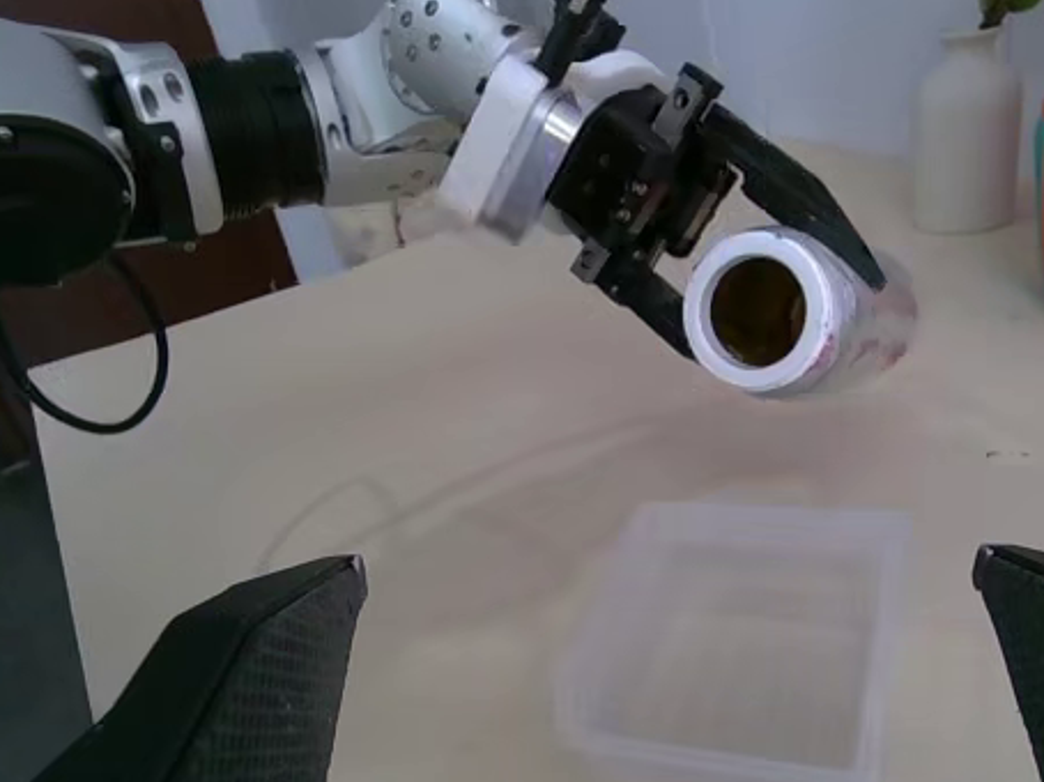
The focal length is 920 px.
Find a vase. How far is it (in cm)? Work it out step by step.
Location: (969, 111)
Edges: (968, 33), (968, 231)
Size in pixels = 231 − 33 = 198 px
Physical size ≈ 13.3 cm
Depth = focal length × physical size ÷ size in pixels = 920 × 13.3 ÷ 198 = 61.8 cm
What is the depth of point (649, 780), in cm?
29.8
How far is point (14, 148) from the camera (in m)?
0.27
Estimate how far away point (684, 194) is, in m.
0.32
